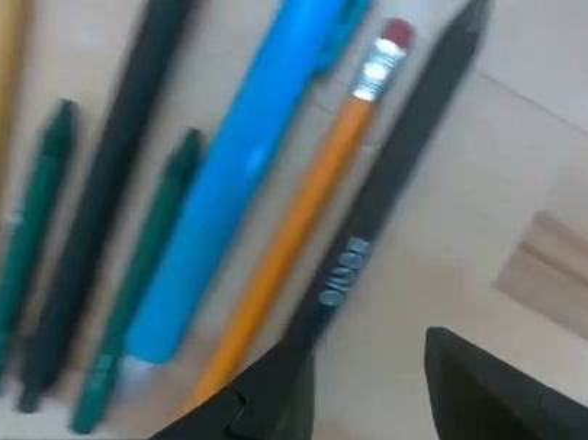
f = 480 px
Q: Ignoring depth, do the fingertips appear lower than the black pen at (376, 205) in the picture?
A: yes
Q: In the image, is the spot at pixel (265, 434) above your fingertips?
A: no
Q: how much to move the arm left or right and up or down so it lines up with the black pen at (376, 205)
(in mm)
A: 2 mm to the right / 29 mm up
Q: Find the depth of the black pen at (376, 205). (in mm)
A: 115 mm
